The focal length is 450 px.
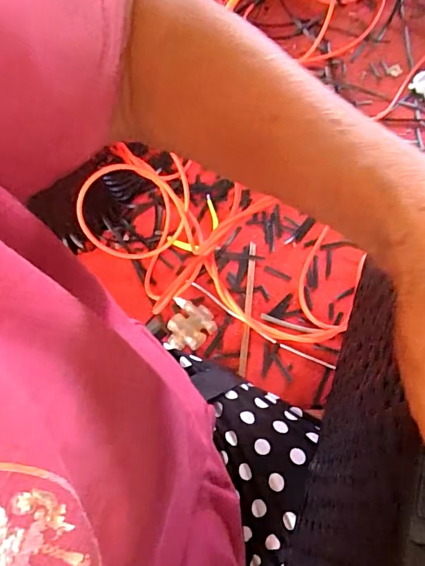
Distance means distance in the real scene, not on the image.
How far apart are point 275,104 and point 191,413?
188 mm

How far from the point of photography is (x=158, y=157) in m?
1.006

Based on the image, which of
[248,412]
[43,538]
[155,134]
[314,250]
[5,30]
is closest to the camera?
[43,538]

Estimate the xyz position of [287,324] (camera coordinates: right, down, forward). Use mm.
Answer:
(142, 81, 815)

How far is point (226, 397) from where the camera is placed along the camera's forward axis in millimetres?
394

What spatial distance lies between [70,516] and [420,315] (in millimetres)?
145

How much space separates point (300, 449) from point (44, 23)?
1.027 feet

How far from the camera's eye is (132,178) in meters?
0.979

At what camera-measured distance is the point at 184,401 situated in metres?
0.280

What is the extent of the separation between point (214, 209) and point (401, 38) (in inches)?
25.14

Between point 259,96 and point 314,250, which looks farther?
point 314,250

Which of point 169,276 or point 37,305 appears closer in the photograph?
point 37,305

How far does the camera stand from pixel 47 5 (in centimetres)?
19.0

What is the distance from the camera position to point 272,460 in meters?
0.345

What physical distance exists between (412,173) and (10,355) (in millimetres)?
161

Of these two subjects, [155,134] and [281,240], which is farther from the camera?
[281,240]

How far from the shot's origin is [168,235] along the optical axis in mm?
917

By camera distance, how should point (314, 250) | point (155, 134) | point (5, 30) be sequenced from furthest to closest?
point (314, 250)
point (155, 134)
point (5, 30)

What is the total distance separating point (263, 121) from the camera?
0.200 m

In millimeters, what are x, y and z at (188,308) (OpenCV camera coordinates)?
(-40, 51, 830)

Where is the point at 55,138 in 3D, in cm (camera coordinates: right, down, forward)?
(-7.3, -6.7, 23.2)

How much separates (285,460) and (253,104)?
0.265 meters

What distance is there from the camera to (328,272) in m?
0.856
